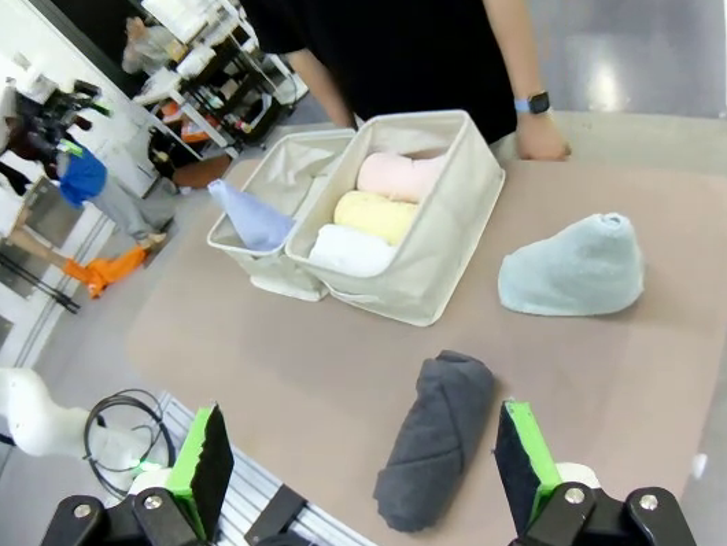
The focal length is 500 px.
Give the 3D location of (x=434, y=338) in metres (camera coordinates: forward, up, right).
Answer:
(0.670, -0.089, 0.096)

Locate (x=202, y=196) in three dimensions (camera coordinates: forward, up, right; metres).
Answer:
(3.429, 0.545, -1.158)

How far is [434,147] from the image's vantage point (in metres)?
0.779

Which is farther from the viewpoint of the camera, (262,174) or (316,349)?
(262,174)

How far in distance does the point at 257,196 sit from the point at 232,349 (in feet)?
0.976

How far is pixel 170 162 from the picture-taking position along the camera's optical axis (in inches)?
147.92

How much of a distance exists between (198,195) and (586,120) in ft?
8.739

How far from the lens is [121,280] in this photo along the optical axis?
347.7 centimetres

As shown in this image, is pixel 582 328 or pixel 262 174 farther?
pixel 262 174

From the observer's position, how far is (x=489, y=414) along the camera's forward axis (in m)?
0.567

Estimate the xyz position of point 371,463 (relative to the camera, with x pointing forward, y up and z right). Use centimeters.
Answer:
(61.9, -24.8, 1.0)

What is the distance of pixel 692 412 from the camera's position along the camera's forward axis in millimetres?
433

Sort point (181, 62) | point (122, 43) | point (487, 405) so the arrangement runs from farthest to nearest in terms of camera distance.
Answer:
point (122, 43) > point (181, 62) > point (487, 405)

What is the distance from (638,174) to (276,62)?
3235 mm

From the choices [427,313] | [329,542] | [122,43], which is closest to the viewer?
[427,313]

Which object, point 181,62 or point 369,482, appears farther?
point 181,62

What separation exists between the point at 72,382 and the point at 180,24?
102.95 inches

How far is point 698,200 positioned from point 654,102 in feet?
5.064

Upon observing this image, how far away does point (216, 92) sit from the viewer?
3.162 m

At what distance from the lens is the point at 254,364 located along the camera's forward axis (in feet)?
2.767

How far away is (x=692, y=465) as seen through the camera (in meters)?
0.406

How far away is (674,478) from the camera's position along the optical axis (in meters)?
0.410

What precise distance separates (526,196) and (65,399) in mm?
3514
